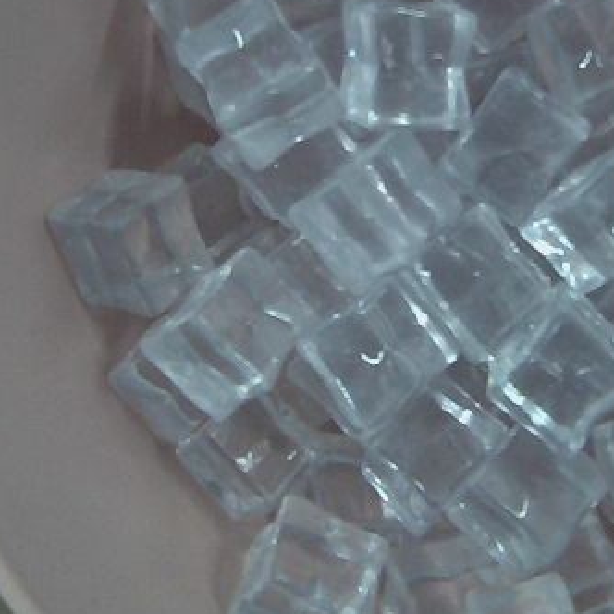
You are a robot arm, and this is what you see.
<question>What's the camera's distance to the ice at pixel 128,237? Roughly is fine. Answer in a sentence.</question>
<answer>From where the picture was taken, the ice at pixel 128,237 is about 7 inches away.</answer>
<question>Hey, how wide's the ice at pixel 128,237? Roughly is fine. Answer in a sentence.</question>
<answer>The width of the ice at pixel 128,237 is 1 inch.</answer>
